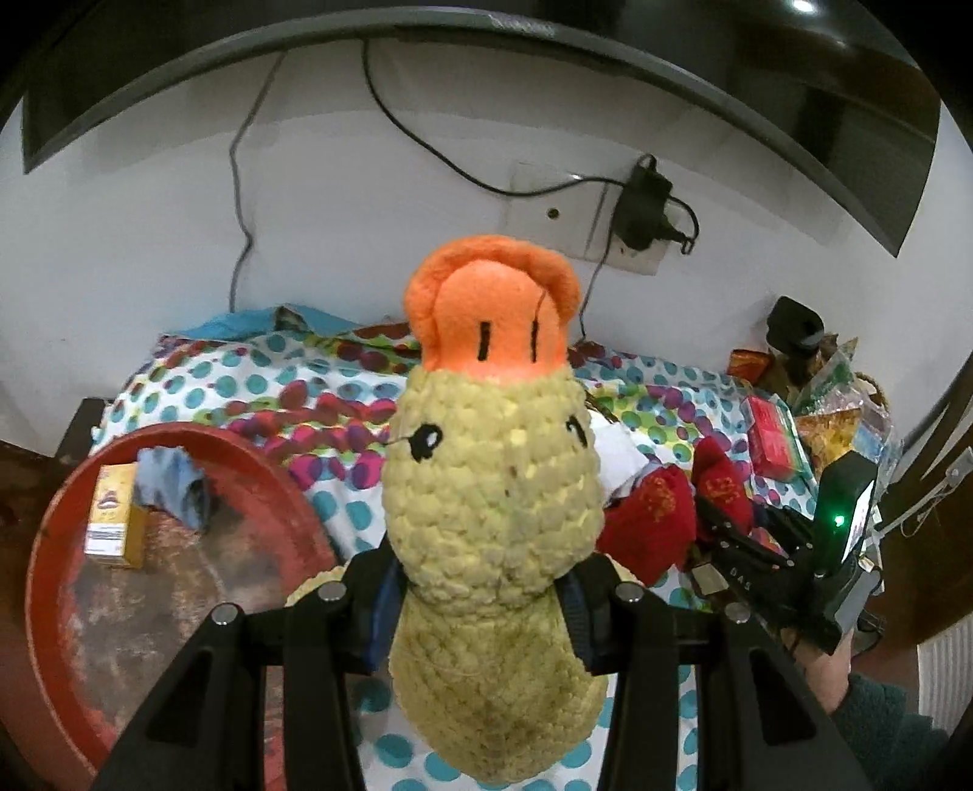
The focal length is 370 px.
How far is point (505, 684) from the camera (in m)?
0.089
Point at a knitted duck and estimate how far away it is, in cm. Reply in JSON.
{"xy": [493, 518], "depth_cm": 7.8}
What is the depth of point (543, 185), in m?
0.280
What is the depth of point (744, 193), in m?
0.264
